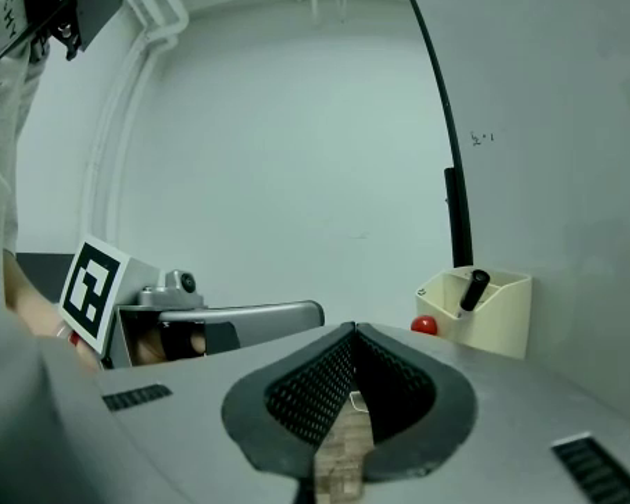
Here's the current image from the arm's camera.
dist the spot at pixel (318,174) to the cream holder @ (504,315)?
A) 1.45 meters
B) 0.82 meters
A) 1.45 meters
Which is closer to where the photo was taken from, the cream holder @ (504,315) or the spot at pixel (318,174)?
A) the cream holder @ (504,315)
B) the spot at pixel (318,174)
A) the cream holder @ (504,315)
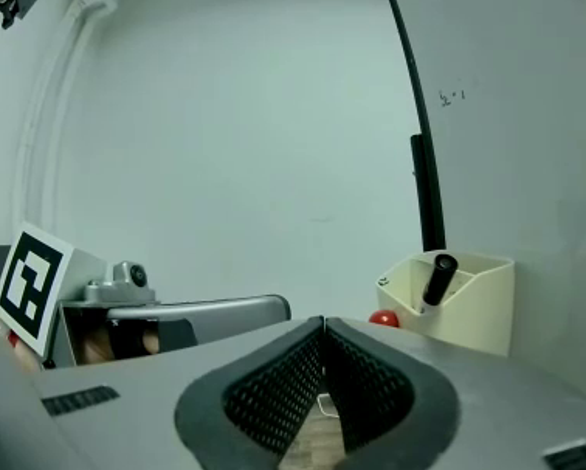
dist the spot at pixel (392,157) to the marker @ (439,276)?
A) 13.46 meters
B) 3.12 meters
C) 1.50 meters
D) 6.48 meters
C) 1.50 meters
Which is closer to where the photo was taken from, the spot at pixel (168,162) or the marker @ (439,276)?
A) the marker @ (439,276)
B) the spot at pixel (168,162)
A) the marker @ (439,276)
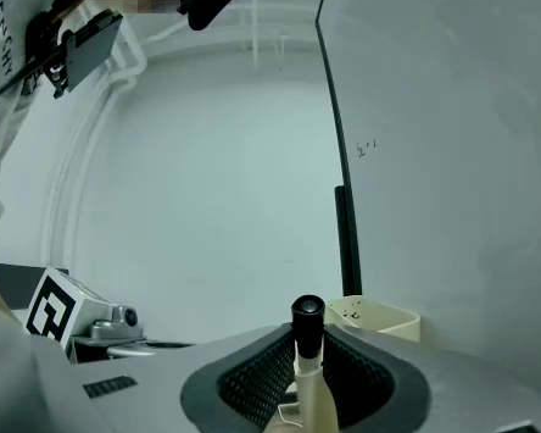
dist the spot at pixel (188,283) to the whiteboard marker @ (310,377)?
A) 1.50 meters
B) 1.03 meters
A) 1.50 meters
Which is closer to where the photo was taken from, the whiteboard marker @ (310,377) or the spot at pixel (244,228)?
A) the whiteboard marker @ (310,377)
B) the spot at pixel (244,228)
A) the whiteboard marker @ (310,377)
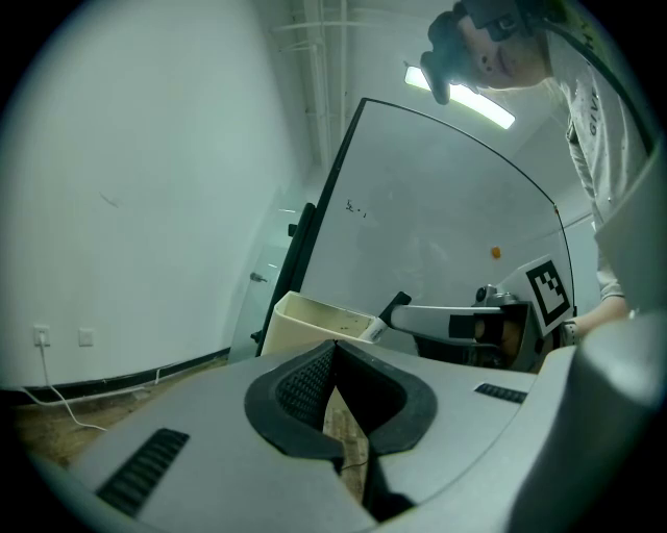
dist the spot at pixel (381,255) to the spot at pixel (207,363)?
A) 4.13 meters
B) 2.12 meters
B) 2.12 meters
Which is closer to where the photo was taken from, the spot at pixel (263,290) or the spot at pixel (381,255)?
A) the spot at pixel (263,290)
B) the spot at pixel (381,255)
B) the spot at pixel (381,255)
